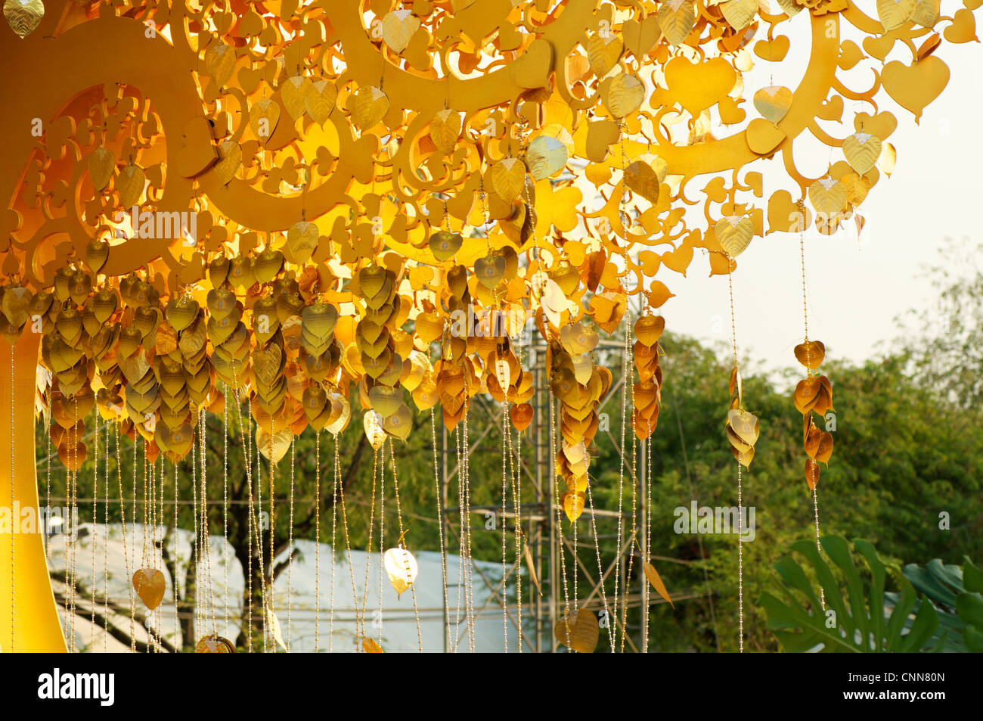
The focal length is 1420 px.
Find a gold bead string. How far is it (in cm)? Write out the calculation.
Pixel: (808, 369)
Endpoints: (799, 200), (823, 608)
Size in the image = √((823 − 799)² + (608 − 200)²) = 409 px
True size ≈ 102.7 cm
Depth = focal length × true size ÷ size in the image = 1420 × 102.7 ÷ 409 = 356.6 cm
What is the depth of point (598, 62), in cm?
348.1
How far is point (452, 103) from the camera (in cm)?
363.1
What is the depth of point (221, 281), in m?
3.89
